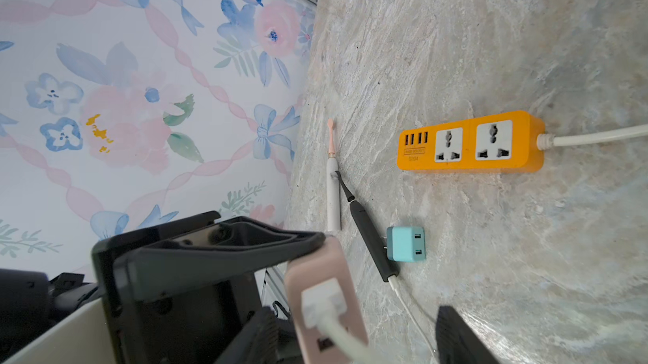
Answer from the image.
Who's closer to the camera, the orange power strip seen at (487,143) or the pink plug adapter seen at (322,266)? The pink plug adapter
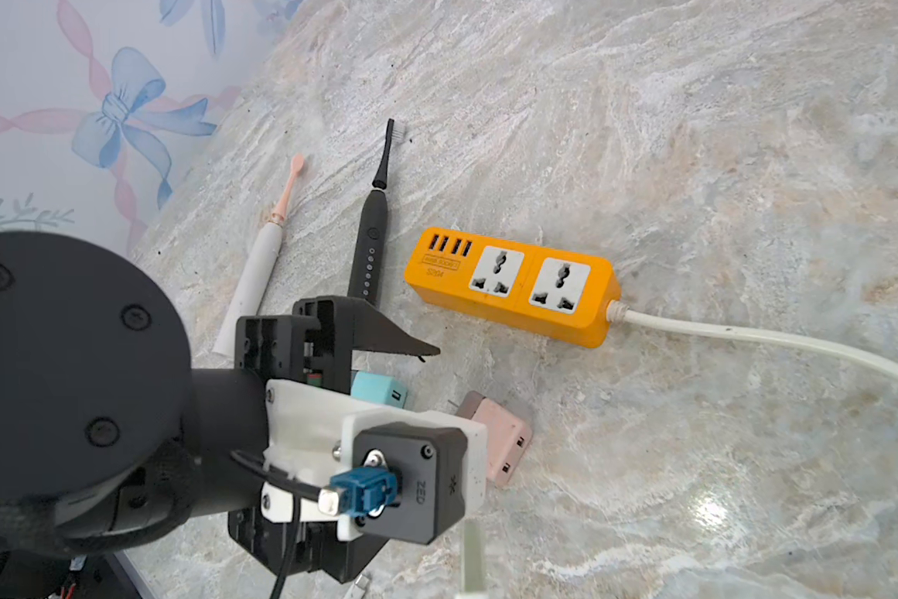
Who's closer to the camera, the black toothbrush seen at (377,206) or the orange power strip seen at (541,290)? The orange power strip
